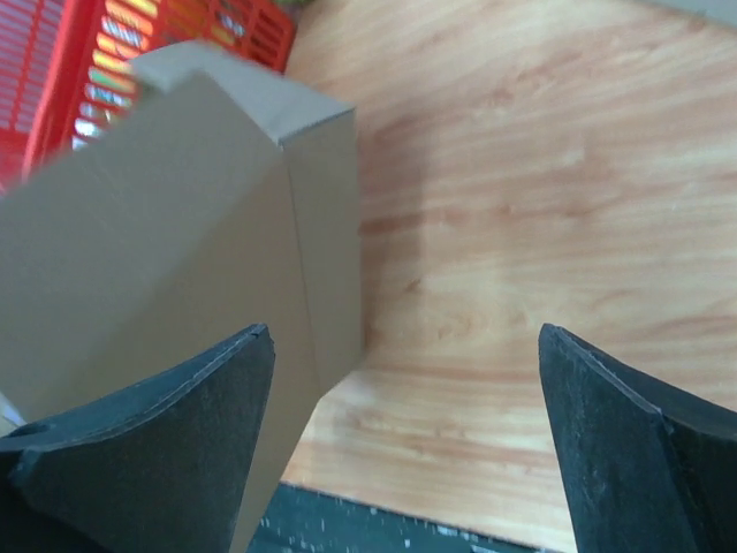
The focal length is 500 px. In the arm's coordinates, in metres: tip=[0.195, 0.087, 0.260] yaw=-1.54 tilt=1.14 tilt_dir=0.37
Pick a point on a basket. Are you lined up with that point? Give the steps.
Basket: pixel (82, 37)
Going straight down, the gripper lands at: (609, 341)
Offset right in the picture ≈ -0.353 m
Offset up in the picture ≈ 0.257 m
Picture right, in the arm's axes = (cos(yaw), sin(yaw)) = (cos(-1.54), sin(-1.54)) = (0.031, -1.000)
Picture up, in the arm's axes = (-sin(yaw), cos(yaw)) = (1.000, 0.031)
Move = offset right × picture right + offset up × picture up = -0.353 × (0.031, -1.000) + 0.257 × (1.000, 0.031) = (0.246, 0.361) m
New position = tip + move = (0.195, 0.087) + (0.246, 0.361) = (0.441, 0.448) m
Length of the move = √(0.246² + 0.361²) = 0.437 m
Lined up (within 0.02 m)? 0.437 ≥ 0.02, so no
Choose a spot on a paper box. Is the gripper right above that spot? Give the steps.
Paper box: pixel (174, 239)
Going straight down, the gripper lands at: (609, 341)
Offset right in the picture ≈ -0.134 m
Offset up in the picture ≈ 0.047 m
Picture right, in the arm's axes = (cos(yaw), sin(yaw)) = (cos(-1.54), sin(-1.54)) = (0.031, -1.000)
Picture up, in the arm's axes = (-sin(yaw), cos(yaw)) = (1.000, 0.031)
Move = offset right × picture right + offset up × picture up = -0.134 × (0.031, -1.000) + 0.047 × (1.000, 0.031) = (0.043, 0.135) m
New position = tip + move = (0.195, 0.087) + (0.043, 0.135) = (0.238, 0.222) m
Length of the move = √(0.043² + 0.135²) = 0.142 m
Lined up (within 0.02 m)? 0.142 ≥ 0.02, so no
